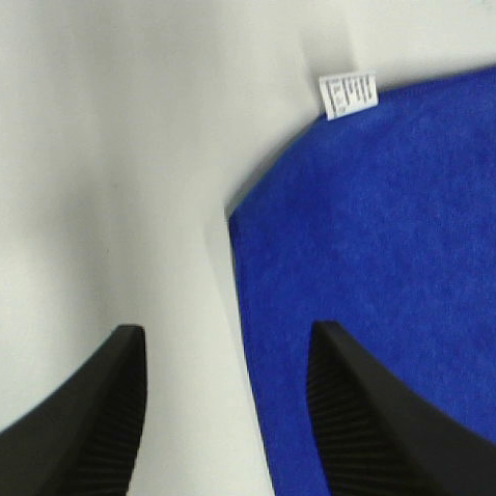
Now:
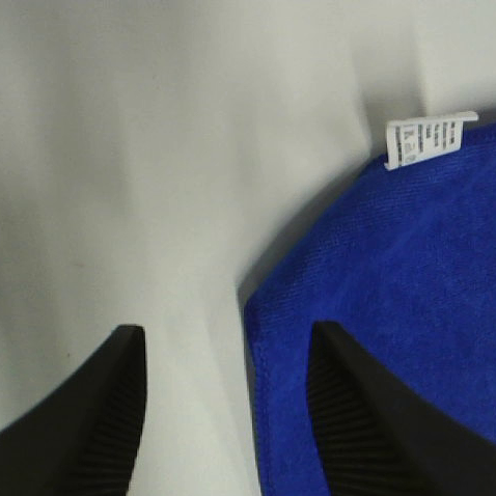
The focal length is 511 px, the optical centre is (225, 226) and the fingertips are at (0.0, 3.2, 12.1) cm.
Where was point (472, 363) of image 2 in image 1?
[411, 279]
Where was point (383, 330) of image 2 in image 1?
[336, 247]
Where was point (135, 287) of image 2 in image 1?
[154, 202]
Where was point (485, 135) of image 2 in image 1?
[397, 95]
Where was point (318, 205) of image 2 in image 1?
[280, 148]
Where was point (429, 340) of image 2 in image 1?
[373, 258]
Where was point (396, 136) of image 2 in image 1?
[328, 90]
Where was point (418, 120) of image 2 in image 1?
[340, 76]
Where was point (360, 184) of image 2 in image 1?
[310, 132]
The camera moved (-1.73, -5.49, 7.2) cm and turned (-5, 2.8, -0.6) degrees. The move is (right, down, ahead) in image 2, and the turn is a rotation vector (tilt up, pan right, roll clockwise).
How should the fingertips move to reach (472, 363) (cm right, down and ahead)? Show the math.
Match in image 1: (411, 279)
Lens distortion: small
Corrected for the turn = (411, 279) rotated by (5, -2.8, 0.6) degrees = (382, 235)
Disparity in y = 235 - 363 = -128 px
Pixels from centre = 235 - 226 = 9 px
Depth = (focal length * move down - pixels from centre * move ahead) / disparity = (511 * (-5.49) - 9 * 7.2) / (-128) = (-2805.39 - 64.8) / (-128) = -2870.19 / (-128) = 22.4 cm
Right of the camera = (x - centre x) * depth / focal length = (472 - 225) * 22.4 / 511 = 10.8 cm
Down from the camera = (y - centre y) * depth / focal length = (363 - 226) * 22.4 / 511 = 6.0 cm
From the fingertips = (right, down, depth) - fingertips = (10.8, 6.0, 22.4) - (0.0, 3.2, 12.1) = (10.8, 2.8, 10.3) cm
If I closed now, would that point be between the fingertips? no
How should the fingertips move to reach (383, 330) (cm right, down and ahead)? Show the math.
Match in image 1: (336, 247)
Lens distortion: small
Corrected for the turn = (336, 247) rotated by (5, -2.8, 0.6) degrees = (310, 203)
Disparity in y = 203 - 330 = -127 px
Pixels from centre = 203 - 226 = -23 px
Depth = (focal length * move down - pixels from centre * move ahead) / disparity = (511 * (-5.49) - (-23) * 7.2) / (-127) = (-2805.39 - (-165.6)) / (-127) = -2639.79 / (-127) = 20.8 cm
Right of the camera = (x - centre x) * depth / focal length = (383 - 225) * 20.8 / 511 = 6.4 cm
Down from the camera = (y - centre y) * depth / focal length = (330 - 226) * 20.8 / 511 = 4.2 cm
From the fingertips = (right, down, depth) - fingertips = (6.4, 4.2, 20.8) - (0.0, 3.2, 12.1) = (6.4, 1.0, 8.7) cm
If I closed now, would that point be between the fingertips? no
